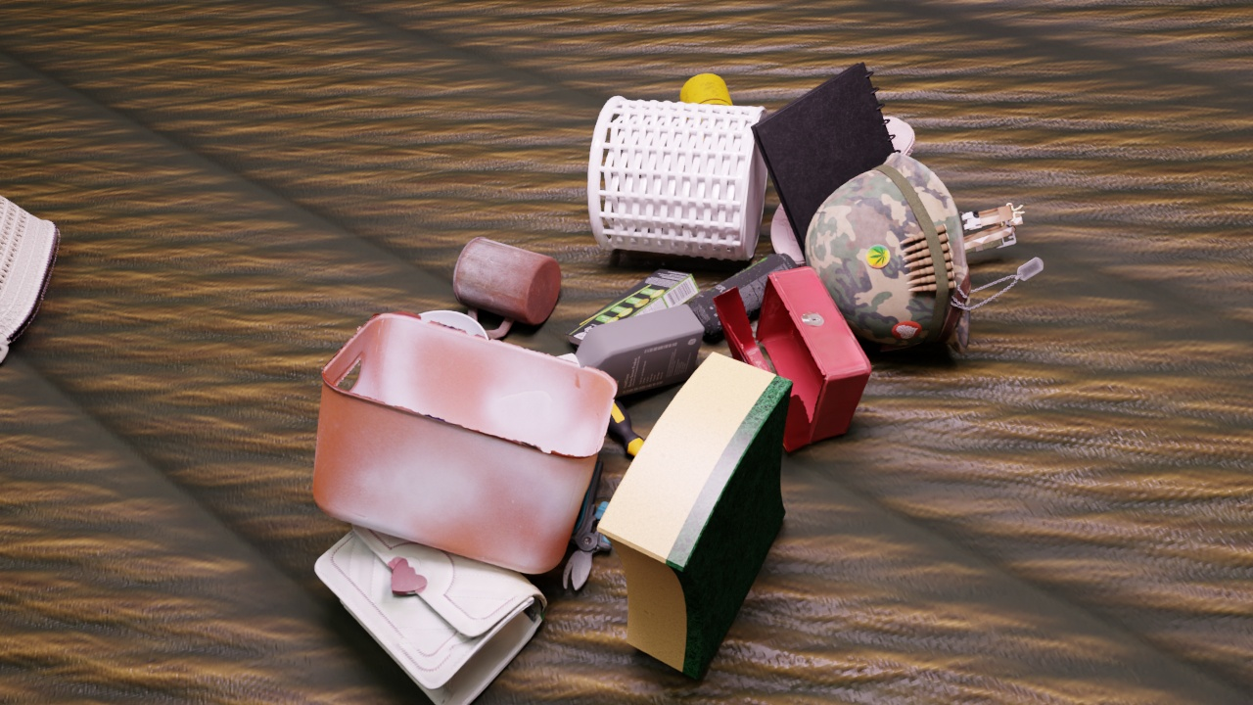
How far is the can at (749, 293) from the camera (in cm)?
106.9
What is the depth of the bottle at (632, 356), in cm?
99.0
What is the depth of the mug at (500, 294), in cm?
111.3
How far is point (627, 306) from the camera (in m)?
1.058
